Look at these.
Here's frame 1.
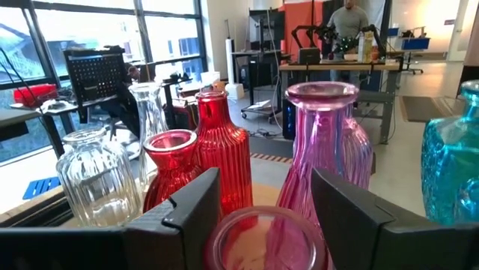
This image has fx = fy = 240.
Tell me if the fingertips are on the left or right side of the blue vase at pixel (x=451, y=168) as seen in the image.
left
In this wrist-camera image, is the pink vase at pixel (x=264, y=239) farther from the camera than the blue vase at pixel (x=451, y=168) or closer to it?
closer
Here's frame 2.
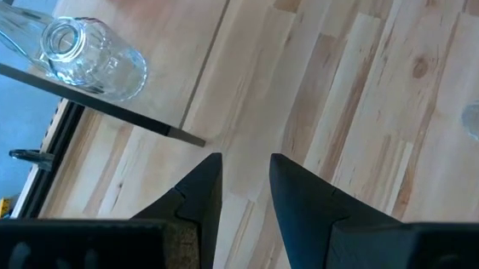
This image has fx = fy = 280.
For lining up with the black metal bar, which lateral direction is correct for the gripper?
left
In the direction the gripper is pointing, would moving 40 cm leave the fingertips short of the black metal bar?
No.
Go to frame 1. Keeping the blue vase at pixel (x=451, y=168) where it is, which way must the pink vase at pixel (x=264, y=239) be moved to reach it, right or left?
right
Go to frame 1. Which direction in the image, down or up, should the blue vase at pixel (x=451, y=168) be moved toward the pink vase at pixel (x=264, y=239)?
down
